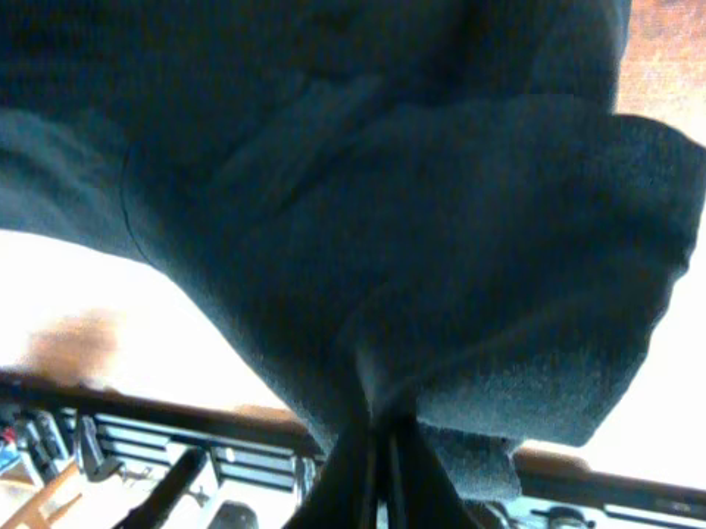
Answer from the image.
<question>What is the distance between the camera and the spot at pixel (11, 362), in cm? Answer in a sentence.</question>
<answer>Its depth is about 50.8 cm.</answer>
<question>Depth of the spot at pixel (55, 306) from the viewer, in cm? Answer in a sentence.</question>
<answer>I'd say 44.9 cm.</answer>
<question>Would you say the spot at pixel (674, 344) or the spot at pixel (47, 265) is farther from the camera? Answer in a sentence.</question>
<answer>The more distant is the spot at pixel (47, 265).</answer>
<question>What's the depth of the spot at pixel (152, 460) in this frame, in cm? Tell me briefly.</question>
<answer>About 48.7 cm.</answer>
